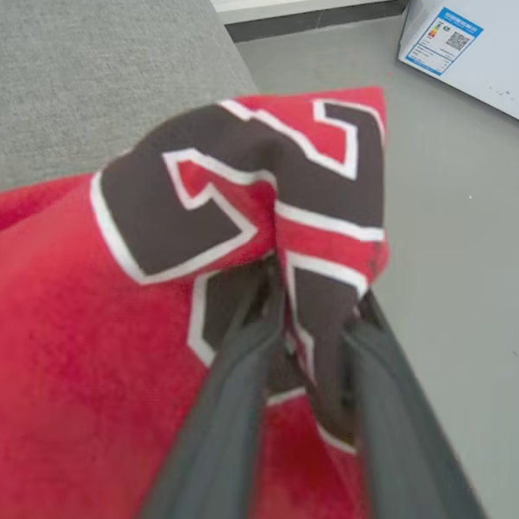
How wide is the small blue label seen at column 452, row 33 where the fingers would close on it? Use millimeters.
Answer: 78
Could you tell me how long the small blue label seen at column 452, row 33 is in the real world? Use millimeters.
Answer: 114
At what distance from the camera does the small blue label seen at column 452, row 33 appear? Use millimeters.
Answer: 730
